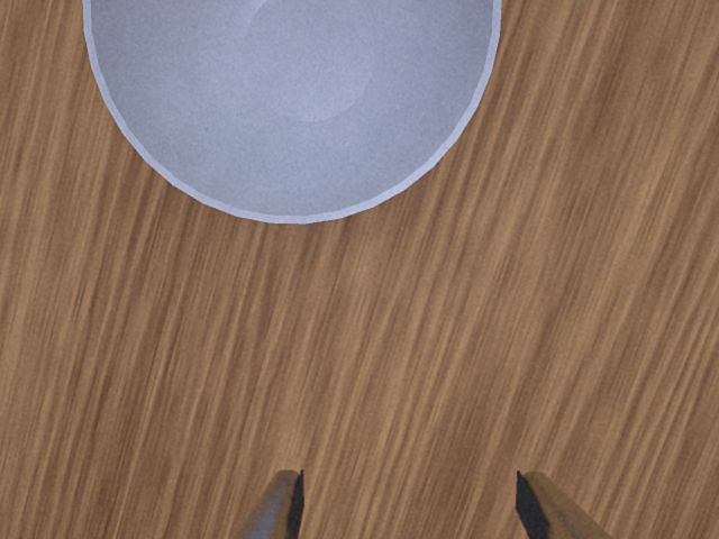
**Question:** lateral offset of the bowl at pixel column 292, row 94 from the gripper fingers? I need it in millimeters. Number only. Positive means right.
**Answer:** -45

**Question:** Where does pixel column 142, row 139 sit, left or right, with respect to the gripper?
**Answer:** left

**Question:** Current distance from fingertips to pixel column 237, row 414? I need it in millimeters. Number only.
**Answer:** 171

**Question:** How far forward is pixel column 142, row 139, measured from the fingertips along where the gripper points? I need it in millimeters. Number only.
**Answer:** 97

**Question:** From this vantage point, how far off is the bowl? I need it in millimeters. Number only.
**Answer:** 257

